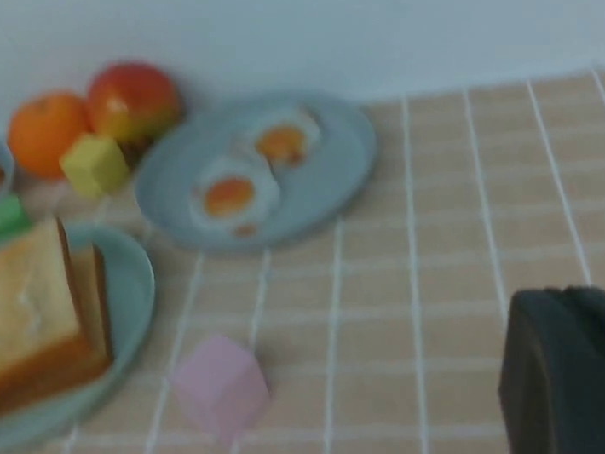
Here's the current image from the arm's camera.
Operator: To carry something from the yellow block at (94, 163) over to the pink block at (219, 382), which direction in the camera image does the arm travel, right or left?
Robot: Right
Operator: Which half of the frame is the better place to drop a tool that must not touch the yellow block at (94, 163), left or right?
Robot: Right
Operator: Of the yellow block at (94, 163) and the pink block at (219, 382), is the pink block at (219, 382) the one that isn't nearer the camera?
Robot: No
